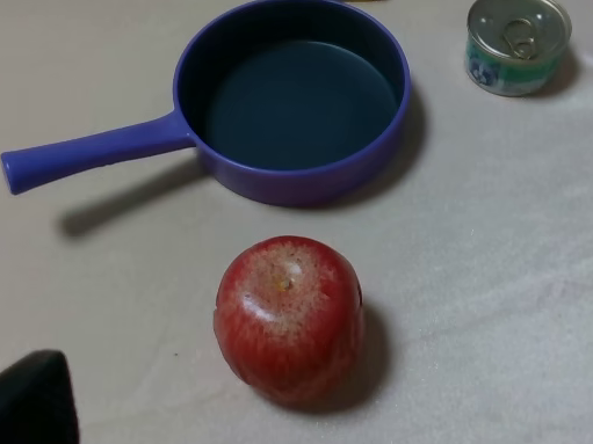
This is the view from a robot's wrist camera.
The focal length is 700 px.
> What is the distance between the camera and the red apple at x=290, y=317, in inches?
That's 12.5 in.
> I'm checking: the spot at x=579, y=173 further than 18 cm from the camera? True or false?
True
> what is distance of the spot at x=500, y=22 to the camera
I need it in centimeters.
I'd say 45.3 cm.
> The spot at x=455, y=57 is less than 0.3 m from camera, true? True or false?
False
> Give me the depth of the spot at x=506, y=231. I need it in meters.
0.413 m or so.
